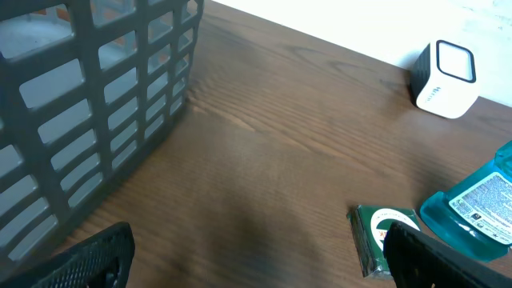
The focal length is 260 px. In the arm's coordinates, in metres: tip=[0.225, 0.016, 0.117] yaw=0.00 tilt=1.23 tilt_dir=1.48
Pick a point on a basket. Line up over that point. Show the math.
Basket: at (97, 57)
Where the gripper would land: below the picture
Gap right in the picture ≈ -0.080 m
Gap up in the picture ≈ 0.070 m
Picture right, in the arm's axes = (cos(yaw), sin(yaw)) = (cos(0.00), sin(0.00)) = (1.000, 0.000)
Picture up, in the arm's axes = (-sin(yaw), cos(yaw)) = (0.000, 1.000)
Move = gap right × picture right + gap up × picture up = -0.080 × (1.000, 0.000) + 0.070 × (0.000, 1.000) = (-0.080, 0.070) m
Goal = tip + move = (0.225, 0.016) + (-0.080, 0.070) = (0.145, 0.086) m
Length of the move = √((-0.080)² + 0.070²) = 0.106 m
Lined up before moving (within 0.02 m)? 0.106 ≥ 0.02, so no
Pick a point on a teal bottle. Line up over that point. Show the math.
Teal bottle: at (466, 213)
Where the gripper would land: below the picture
Gap right in the picture ≈ 0.231 m
Gap up in the picture ≈ 0.083 m
Picture right, in the arm's axes = (cos(yaw), sin(yaw)) = (cos(0.00), sin(0.00)) = (1.000, 0.000)
Picture up, in the arm's axes = (-sin(yaw), cos(yaw)) = (0.000, 1.000)
Move = gap right × picture right + gap up × picture up = 0.231 × (1.000, 0.000) + 0.083 × (0.000, 1.000) = (0.231, 0.083) m
Goal = tip + move = (0.225, 0.016) + (0.231, 0.083) = (0.456, 0.099) m
Length of the move = √(0.231² + 0.083²) = 0.245 m
Lined up before moving (within 0.02 m)? 0.245 ≥ 0.02, so no
